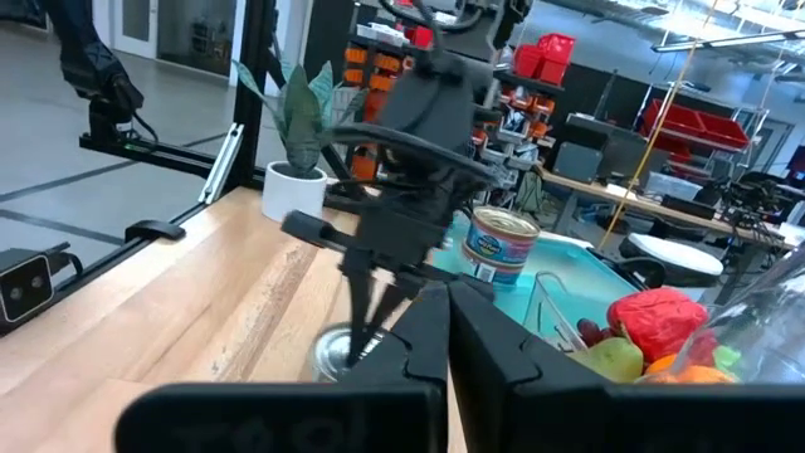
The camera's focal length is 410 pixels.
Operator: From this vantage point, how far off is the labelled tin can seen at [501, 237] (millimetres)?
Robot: ~473 mm
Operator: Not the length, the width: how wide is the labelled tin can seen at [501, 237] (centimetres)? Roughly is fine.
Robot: ~8 cm
